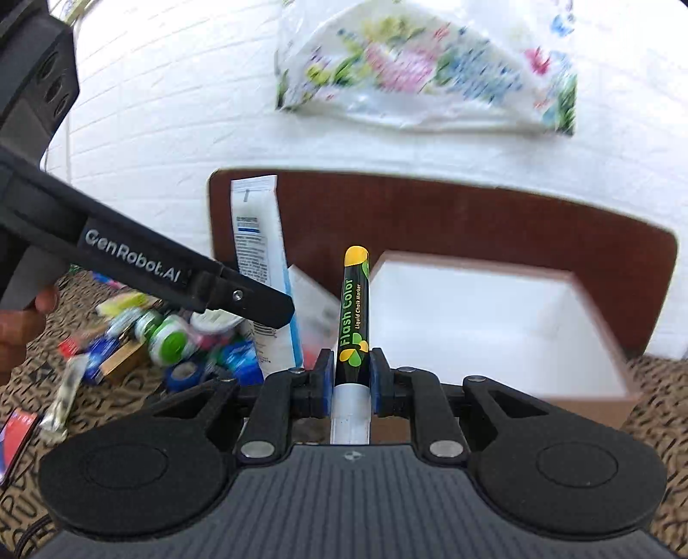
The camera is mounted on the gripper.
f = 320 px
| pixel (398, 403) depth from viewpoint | 9.5cm. |
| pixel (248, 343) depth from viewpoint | 38.4cm. |
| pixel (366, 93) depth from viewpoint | 42.2cm. |
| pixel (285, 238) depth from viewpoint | 54.6cm. |
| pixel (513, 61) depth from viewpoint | 30.3cm. |
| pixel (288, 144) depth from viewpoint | 50.2cm. |
